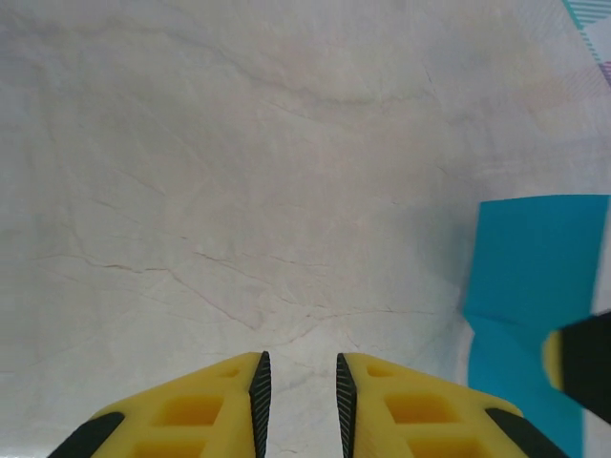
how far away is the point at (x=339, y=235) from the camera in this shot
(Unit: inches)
9.8
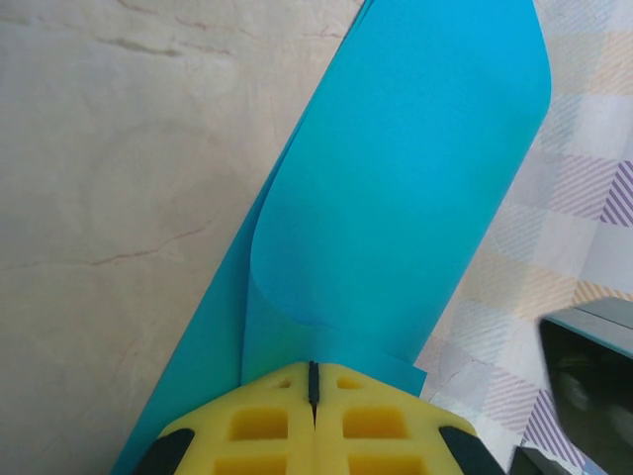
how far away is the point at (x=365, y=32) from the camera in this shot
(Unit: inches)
2.9
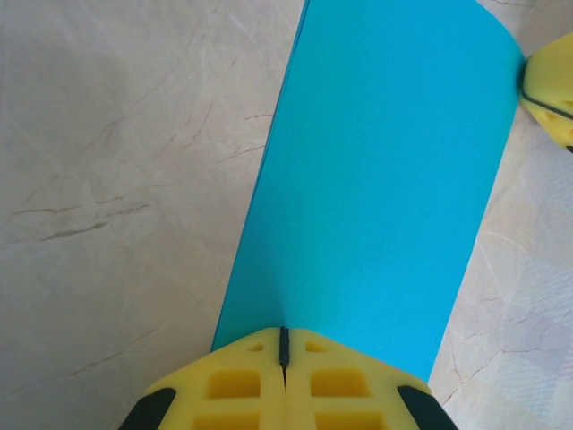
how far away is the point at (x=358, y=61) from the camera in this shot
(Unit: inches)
3.3
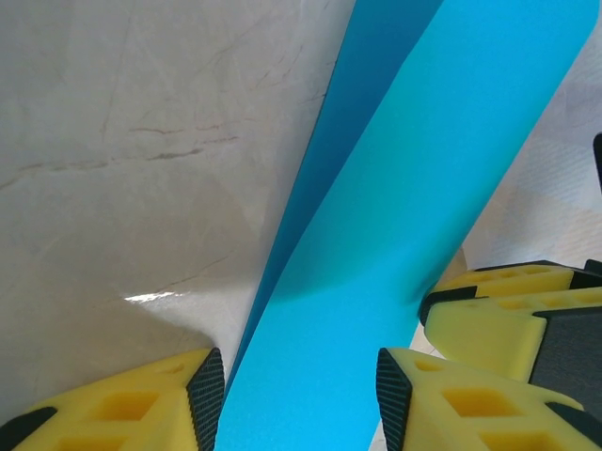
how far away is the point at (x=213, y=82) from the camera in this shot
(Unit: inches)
2.6
